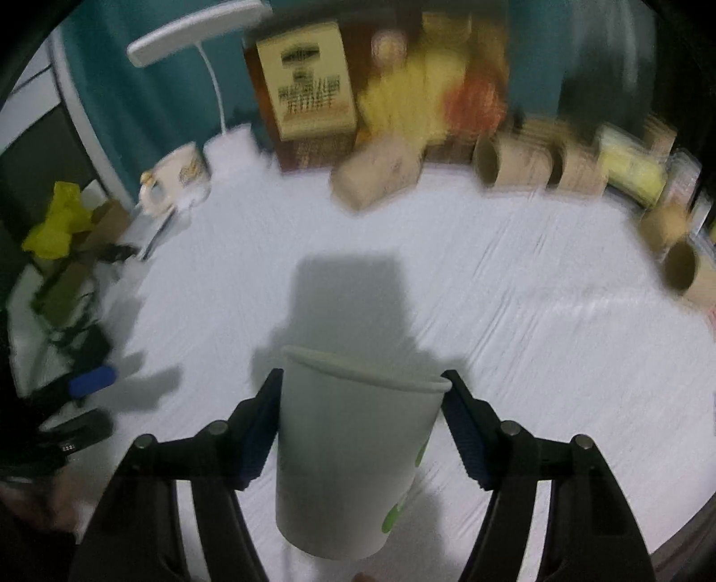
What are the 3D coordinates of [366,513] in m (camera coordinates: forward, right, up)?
(0.081, 0.003, -0.079)

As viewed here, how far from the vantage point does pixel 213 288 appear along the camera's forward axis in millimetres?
269

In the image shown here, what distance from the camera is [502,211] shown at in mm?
286

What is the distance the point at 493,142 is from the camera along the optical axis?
27.0cm

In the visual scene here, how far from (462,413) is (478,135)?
14.83 inches

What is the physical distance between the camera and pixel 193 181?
0.409 m

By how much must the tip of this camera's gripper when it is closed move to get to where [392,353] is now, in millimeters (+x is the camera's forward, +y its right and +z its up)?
(73, 23, -1)

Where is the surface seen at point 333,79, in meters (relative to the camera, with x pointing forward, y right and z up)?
(0.278, -0.036, 0.298)

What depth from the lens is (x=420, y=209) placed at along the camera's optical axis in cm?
30.3

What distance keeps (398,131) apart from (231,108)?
0.364 m

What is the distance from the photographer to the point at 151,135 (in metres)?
0.428

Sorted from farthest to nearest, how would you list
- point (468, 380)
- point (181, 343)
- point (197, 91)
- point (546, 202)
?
point (197, 91) → point (546, 202) → point (181, 343) → point (468, 380)

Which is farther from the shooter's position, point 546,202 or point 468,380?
point 546,202

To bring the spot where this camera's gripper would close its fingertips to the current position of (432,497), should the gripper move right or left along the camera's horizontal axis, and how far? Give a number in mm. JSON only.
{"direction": "right", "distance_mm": 44}

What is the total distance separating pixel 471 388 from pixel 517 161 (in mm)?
279

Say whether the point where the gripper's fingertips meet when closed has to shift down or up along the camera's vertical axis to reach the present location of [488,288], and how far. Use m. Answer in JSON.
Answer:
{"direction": "up", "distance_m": 0.049}

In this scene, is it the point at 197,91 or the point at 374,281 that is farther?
the point at 197,91

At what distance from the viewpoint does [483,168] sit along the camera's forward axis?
1.009 ft

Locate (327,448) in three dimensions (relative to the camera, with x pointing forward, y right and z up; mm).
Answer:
(78, -10, -46)

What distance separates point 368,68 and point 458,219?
23.3cm

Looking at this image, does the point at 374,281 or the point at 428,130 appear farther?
the point at 428,130

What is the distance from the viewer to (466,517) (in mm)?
123

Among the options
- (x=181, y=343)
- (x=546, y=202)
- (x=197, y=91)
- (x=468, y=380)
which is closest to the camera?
(x=468, y=380)

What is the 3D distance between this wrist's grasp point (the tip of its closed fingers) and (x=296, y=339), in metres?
0.105

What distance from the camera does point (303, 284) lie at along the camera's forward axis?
0.255 meters

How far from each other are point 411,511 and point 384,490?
0.082 metres
